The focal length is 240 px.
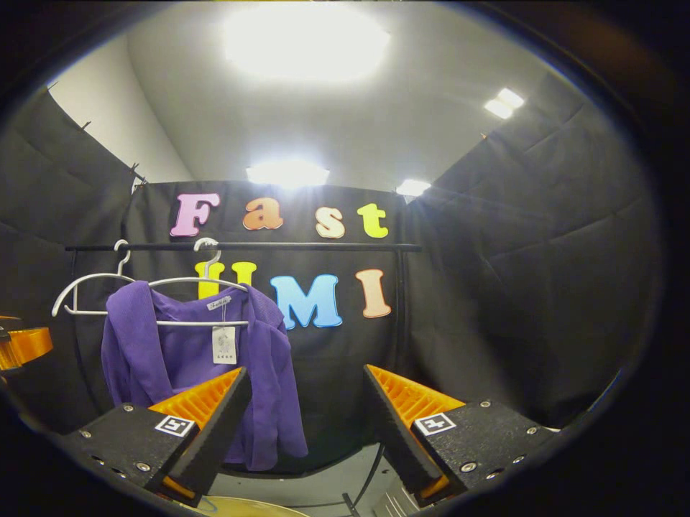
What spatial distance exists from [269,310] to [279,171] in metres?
3.001

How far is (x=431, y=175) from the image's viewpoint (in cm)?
338.8

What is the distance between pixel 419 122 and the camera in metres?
2.254

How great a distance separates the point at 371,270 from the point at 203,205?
104.8 cm

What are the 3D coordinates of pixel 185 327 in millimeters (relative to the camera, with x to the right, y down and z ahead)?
(-300, 152, 343)

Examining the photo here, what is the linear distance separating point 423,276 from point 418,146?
248.2 cm

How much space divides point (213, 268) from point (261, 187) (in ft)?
2.131

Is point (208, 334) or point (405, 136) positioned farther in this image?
point (405, 136)

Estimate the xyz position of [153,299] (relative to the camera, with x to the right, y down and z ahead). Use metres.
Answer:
(-0.324, 0.081, 0.288)

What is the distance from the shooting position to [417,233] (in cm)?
136.7

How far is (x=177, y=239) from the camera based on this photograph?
981 mm

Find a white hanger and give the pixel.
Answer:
(181,280)

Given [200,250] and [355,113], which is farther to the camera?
[355,113]

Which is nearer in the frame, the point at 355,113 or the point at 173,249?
the point at 173,249

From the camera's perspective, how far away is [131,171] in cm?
88.5

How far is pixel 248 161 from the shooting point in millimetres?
2797

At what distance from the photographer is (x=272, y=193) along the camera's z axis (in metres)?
1.310

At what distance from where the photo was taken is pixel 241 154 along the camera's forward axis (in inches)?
103.39
